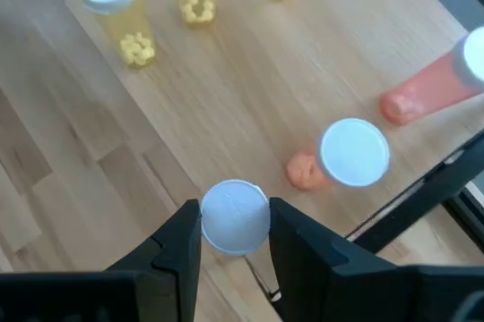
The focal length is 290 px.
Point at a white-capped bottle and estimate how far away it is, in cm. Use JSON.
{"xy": [235, 216], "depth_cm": 10.2}
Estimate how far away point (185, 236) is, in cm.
7.4
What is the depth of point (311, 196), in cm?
16.7
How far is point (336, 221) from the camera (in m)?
0.165
